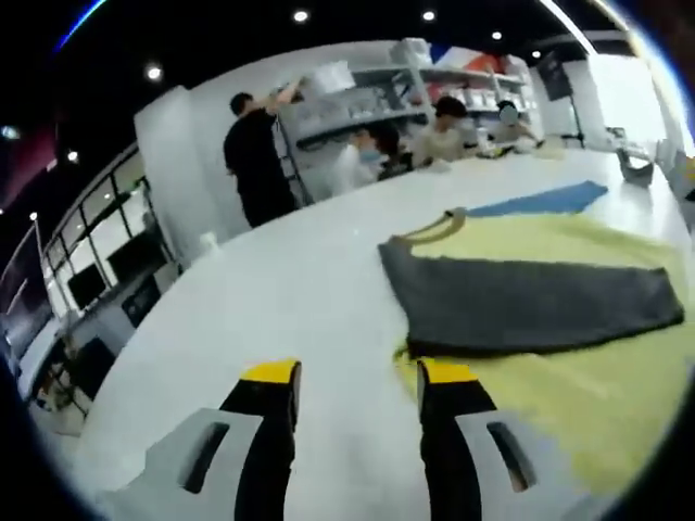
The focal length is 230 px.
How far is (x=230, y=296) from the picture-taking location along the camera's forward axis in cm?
30.8

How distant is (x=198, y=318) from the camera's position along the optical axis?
0.26m

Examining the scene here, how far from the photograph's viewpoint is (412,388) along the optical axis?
0.17 meters

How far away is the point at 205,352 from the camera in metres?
0.20

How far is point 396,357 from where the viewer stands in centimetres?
20.6

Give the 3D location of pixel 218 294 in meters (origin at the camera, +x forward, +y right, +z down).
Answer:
(0.311, -0.207, 0.049)

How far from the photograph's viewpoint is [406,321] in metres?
0.25

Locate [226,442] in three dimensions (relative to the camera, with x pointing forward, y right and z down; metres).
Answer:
(0.048, -0.040, 0.057)

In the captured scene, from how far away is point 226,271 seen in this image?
0.38m

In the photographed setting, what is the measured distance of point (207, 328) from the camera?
0.24m

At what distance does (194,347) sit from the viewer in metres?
0.21
